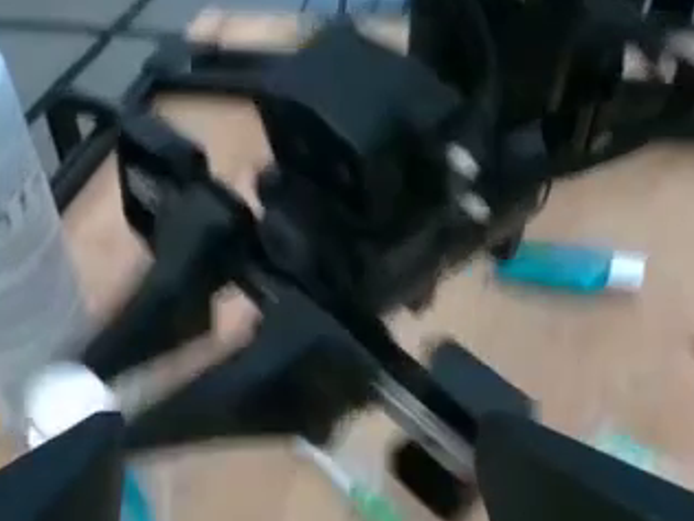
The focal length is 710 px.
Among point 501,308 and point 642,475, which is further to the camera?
point 501,308

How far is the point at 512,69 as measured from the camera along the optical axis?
0.246 metres

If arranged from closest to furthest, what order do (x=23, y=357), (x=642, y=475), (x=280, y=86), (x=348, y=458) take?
(x=642, y=475) < (x=280, y=86) < (x=23, y=357) < (x=348, y=458)

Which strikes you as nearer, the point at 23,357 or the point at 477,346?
the point at 23,357

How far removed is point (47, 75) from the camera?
2.461 meters

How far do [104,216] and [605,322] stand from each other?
37.2cm

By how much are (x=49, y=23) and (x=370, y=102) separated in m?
2.961

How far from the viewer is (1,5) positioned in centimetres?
288.1

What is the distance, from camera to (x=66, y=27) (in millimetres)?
2709

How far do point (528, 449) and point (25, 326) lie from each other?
32.1cm

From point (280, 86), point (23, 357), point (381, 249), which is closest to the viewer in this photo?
point (280, 86)

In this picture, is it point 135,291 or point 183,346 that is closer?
point 135,291

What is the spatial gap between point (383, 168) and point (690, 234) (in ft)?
1.336

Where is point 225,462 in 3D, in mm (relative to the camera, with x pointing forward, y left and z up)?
(394, 70, -115)

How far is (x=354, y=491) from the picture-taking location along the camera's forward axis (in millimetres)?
379

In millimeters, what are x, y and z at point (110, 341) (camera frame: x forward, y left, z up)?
(212, 73, -25)

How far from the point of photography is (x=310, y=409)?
220mm

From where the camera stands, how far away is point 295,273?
0.231 meters

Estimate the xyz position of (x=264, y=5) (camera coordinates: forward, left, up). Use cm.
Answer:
(278.1, 32.6, 97.4)

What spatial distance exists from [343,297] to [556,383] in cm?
25.4

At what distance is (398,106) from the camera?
0.643 feet

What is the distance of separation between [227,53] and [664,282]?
0.444 m

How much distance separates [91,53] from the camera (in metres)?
2.553
